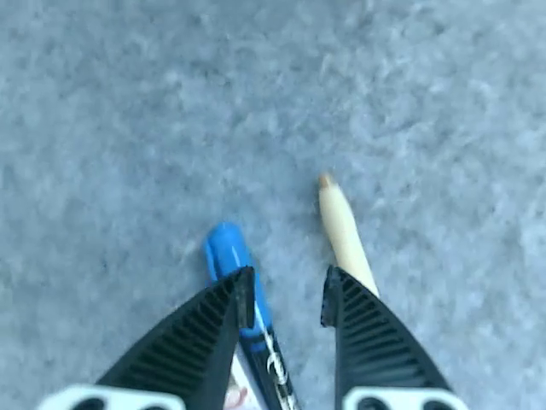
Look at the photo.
Nearer to camera: the spot at [152, 342], or the spot at [127, 49]?
a. the spot at [152, 342]
b. the spot at [127, 49]
Answer: a. the spot at [152, 342]
Find the real distance, not the image one, between the blue pen at [232, 260] and the pale wooden pencil at [343, 229].
a. 0.9 in
b. 3.2 in
c. 1.7 in
Answer: c. 1.7 in
Would you say the pale wooden pencil at [343, 229] lies more than 4 in from where the camera is?
a. Yes
b. No
Answer: a. Yes
Measure how far the spot at [127, 49] and the spot at [152, 342] are from each other.
a. 4.2 in
b. 9.1 in
Answer: a. 4.2 in
